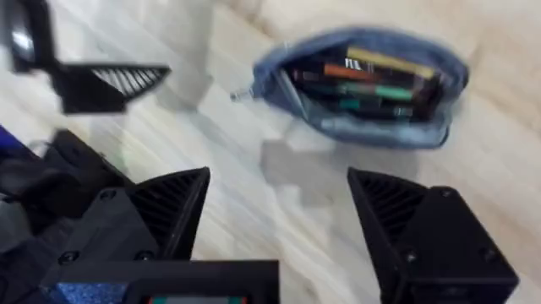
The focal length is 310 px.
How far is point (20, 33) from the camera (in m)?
0.227
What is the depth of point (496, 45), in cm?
35.2
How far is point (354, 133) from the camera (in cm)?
31.9
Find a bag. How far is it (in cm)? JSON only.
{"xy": [378, 132], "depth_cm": 31.7}
